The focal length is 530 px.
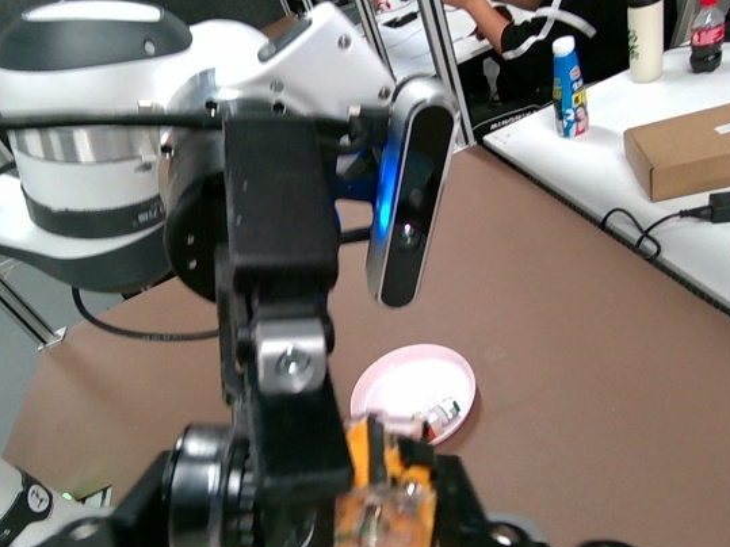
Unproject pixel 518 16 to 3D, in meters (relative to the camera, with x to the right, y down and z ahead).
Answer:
(0.500, -0.840, 1.736)

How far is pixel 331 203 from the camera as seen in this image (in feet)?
0.482

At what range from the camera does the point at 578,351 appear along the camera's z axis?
2.423 ft

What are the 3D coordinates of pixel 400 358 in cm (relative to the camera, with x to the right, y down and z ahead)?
(5.4, 13.2, 81.4)

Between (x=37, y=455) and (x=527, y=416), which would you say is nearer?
(x=527, y=416)

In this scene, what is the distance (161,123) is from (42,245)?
0.418 ft

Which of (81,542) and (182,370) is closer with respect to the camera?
(81,542)

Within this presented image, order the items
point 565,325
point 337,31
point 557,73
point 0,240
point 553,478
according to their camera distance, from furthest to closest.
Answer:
point 557,73 → point 565,325 → point 553,478 → point 0,240 → point 337,31

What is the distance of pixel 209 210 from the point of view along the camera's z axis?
0.180 meters

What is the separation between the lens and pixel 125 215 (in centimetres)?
25.6

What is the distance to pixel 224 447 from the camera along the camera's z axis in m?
0.121

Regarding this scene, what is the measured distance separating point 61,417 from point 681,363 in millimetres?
1093

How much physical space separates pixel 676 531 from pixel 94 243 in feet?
1.945

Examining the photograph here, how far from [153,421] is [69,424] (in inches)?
8.54

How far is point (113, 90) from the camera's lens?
221mm

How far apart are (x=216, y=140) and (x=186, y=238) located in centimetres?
3.7

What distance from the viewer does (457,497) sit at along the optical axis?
0.390ft

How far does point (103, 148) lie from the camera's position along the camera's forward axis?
23.6 cm

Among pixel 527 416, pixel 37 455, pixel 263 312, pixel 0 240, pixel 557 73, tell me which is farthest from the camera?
pixel 557 73

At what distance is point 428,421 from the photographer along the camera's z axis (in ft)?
2.325

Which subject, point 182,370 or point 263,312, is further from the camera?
point 182,370

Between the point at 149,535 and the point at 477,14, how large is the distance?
1.968 meters

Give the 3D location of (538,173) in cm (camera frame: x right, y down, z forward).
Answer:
(36.9, -21.2, 113.1)
